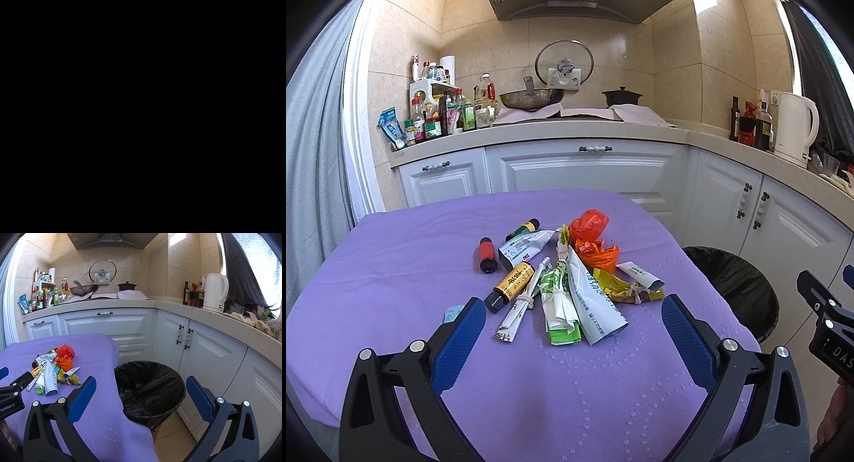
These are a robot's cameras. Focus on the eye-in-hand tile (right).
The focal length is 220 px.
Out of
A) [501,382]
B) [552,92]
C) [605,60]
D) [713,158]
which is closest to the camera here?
[501,382]

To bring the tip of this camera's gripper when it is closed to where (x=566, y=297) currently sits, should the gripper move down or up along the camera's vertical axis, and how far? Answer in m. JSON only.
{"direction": "down", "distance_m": 0.022}

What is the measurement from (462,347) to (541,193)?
462mm

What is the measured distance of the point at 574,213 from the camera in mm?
423

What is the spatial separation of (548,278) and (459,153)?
2.194 feet

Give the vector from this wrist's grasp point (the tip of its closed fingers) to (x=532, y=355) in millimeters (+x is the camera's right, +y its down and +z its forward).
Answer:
(-36, 71, 42)

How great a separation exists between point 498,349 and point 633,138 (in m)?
0.773

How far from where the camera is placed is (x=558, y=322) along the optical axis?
0.608ft

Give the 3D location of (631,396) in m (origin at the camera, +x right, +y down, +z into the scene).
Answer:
(0.047, 0.127, 0.137)

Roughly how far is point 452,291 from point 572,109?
2.469ft

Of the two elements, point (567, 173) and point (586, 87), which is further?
point (586, 87)

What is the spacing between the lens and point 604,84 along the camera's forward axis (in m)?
1.050

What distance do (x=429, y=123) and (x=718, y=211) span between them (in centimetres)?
113.8

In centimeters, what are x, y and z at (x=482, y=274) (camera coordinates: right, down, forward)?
(-12.0, 4.8, 27.0)

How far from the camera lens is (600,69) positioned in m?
0.993

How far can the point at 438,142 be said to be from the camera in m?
0.612

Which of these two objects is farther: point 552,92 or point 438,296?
point 552,92

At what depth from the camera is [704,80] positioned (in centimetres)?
65.9

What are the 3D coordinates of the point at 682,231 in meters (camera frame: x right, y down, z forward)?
(0.502, -0.032, 0.913)

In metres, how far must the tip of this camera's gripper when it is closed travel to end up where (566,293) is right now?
0.080

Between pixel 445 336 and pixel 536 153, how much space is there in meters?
0.733

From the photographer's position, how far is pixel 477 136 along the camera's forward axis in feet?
2.082

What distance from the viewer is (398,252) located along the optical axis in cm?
30.7

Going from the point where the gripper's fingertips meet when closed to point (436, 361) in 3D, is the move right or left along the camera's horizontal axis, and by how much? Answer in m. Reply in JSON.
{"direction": "left", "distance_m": 0.049}

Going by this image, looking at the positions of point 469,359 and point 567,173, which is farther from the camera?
point 567,173

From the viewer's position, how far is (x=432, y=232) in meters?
0.366

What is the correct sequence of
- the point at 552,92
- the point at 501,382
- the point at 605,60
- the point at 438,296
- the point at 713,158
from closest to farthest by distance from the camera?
the point at 501,382 → the point at 438,296 → the point at 713,158 → the point at 552,92 → the point at 605,60
